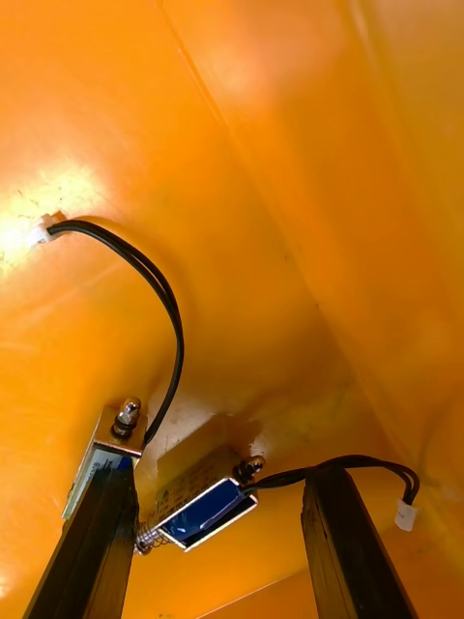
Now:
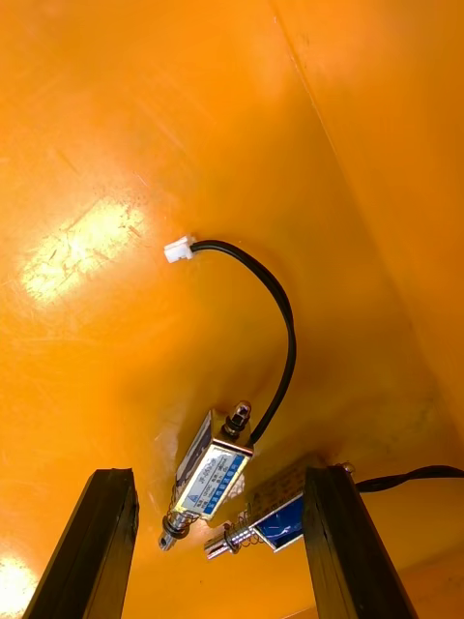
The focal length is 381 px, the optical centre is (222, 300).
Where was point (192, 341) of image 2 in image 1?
[73, 334]
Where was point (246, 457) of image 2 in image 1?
[135, 459]
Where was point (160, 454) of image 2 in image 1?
[57, 456]
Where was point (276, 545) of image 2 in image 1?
[186, 545]
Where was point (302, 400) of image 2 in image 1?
[204, 392]
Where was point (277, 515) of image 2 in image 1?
[183, 514]
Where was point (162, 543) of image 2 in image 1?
hidden
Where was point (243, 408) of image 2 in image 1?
[130, 405]
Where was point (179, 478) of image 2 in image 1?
[74, 481]
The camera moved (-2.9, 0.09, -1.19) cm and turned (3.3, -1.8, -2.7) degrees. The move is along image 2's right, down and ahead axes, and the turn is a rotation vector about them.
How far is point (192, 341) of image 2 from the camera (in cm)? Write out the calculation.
Same point in image 1: (73, 334)
Lens distortion: small
With the camera's turn undone = (73, 334) rotated by (-3.3, 1.8, 2.7) degrees = (84, 349)
Disparity in x = 84 - 192 = -108 px
Pixels from centre = 84 - 222 = -138 px
Depth = (focal length * move right - pixels from centre * move ahead) / disparity = (381 * (-2.9) - (-138) * (-1.19)) / (-108) = (-1104.9 - 164.22) / (-108) = -1269.12 / (-108) = 11.8 cm
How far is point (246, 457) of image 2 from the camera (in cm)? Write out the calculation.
Same point in image 1: (135, 459)
Lens distortion: small
With the camera's turn undone = (135, 459) rotated by (-3.3, 1.8, 2.7) degrees = (137, 480)
Disparity in x = 137 - 246 = -109 px
Pixels from centre = 137 - 222 = -85 px
Depth = (focal length * move right - pixels from centre * move ahead) / disparity = (381 * (-2.9) - (-85) * (-1.19)) / (-109) = (-1104.9 - 101.15) / (-109) = -1206.05 / (-109) = 11.1 cm
